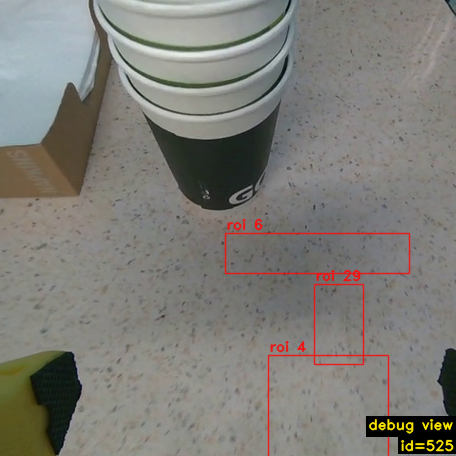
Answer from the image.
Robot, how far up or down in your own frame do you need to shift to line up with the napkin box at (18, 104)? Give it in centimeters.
3.7 centimeters up
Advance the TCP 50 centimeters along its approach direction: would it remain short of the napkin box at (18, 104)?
no
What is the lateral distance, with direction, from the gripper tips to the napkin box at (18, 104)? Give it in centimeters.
16.9 centimeters left
